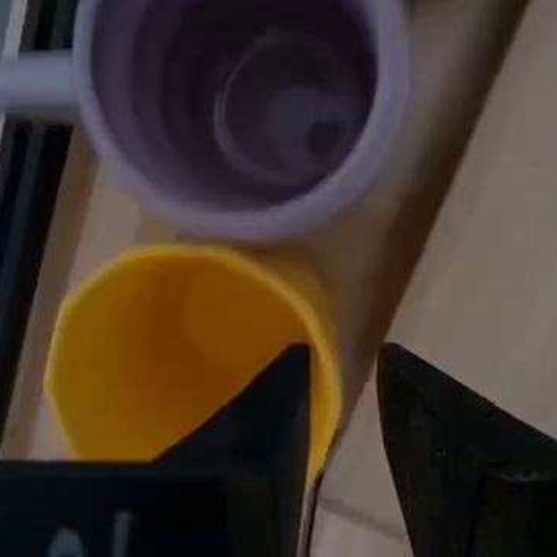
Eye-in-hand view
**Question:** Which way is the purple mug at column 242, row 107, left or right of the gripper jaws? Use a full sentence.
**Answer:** To grasp the purple mug at column 242, row 107, the jaws have to slide left.

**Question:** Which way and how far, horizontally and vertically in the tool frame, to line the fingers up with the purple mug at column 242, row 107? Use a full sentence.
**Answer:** The alignment correction needed for the purple mug at column 242, row 107 in the gripper's own frame is 3.6 centimeters left and 5.3 centimeters up.

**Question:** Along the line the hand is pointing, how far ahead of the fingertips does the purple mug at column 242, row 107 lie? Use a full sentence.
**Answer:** Only counting the approach direction, the purple mug at column 242, row 107 is forward of the fingertip plane by 11.4 centimeters.

